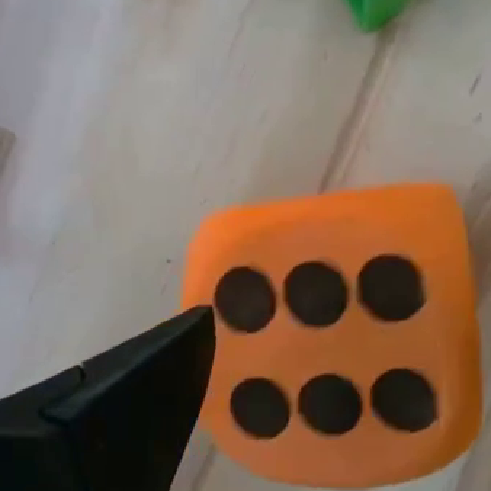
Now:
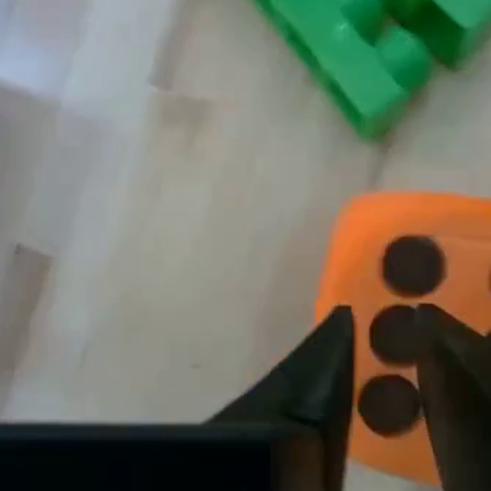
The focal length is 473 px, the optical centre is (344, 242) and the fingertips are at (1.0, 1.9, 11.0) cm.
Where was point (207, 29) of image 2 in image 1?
out of view
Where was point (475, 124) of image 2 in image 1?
[487, 20]
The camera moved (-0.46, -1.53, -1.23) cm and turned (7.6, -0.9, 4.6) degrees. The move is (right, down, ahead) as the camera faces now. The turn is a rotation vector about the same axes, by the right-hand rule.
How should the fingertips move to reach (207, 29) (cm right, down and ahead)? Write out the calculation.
Same point in image 1: out of view, so can't triangulate
Depth by eye ~ 22.4 cm
Right of the camera = (x - centre x) * depth / focal length = (207 - 344) * 22.4 / 473 = -6.5 cm
Down from the camera = (y - centre y) * depth / focal length = (29 - 242) * 22.4 / 473 = -10.1 cm
From the fingertips = (right, down, depth) - fingertips = (-6.5, -10.1, 22.4) - (1.0, 1.9, 11.0) = (-7.5, -12.0, 11.4) cm
Would the fingertips close on that exact spot? no
